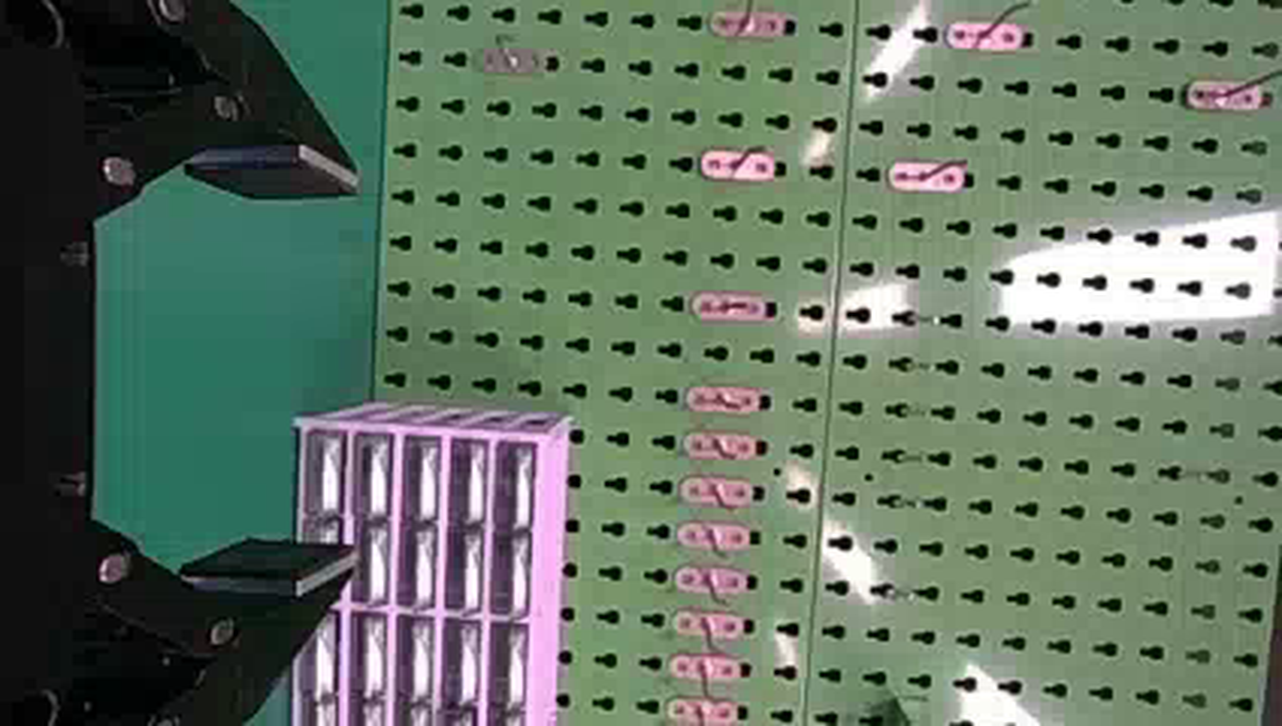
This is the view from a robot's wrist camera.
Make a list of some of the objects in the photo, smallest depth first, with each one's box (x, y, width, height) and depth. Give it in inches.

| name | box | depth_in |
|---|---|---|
| purple storage drawer cabinet | [293, 402, 278, 324] | 22.4 |
| pink pegboard hook | [1185, 73, 97, 39] | 26.7 |
| pink pegboard hook | [946, 21, 82, 33] | 26.8 |
| pink pegboard hook | [889, 160, 79, 34] | 27.2 |
| pink pegboard hook | [701, 148, 76, 34] | 27.3 |
| pink pegboard hook | [481, 36, 66, 40] | 27.4 |
| green metal pegboard | [378, 0, 904, 726] | 27.4 |
| pink pegboard hook | [692, 293, 82, 31] | 27.8 |
| pink pegboard hook | [686, 387, 79, 27] | 27.9 |
| pink pegboard hook | [683, 433, 79, 27] | 27.9 |
| pink pegboard hook | [680, 478, 73, 33] | 28.0 |
| pink pegboard hook | [677, 523, 76, 31] | 28.1 |
| pink pegboard hook | [674, 566, 76, 36] | 28.1 |
| pink pegboard hook | [674, 611, 73, 30] | 28.2 |
| pink pegboard hook | [668, 653, 73, 31] | 28.3 |

